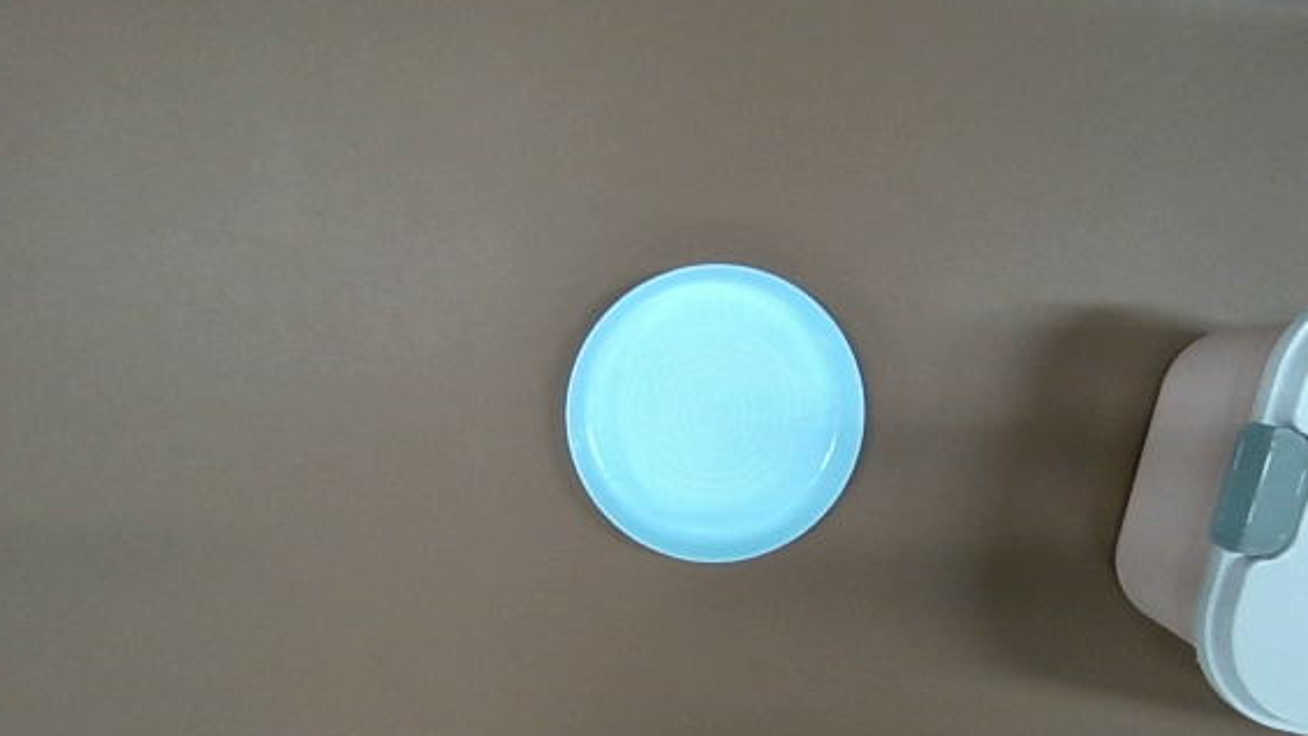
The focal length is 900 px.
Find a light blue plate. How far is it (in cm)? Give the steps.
Pixel: (716, 387)
Endpoints: (611, 518), (820, 308)
Size in pixels = √((820 - 611)² + (518 - 308)²) = 296 px
Actual size ≈ 18.6 cm
Depth = focal length × actual size / size in pixels = 900 × 18.6 / 296 = 56.6 cm
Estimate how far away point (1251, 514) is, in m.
0.443
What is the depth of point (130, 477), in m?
0.559
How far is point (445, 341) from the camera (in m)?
0.561
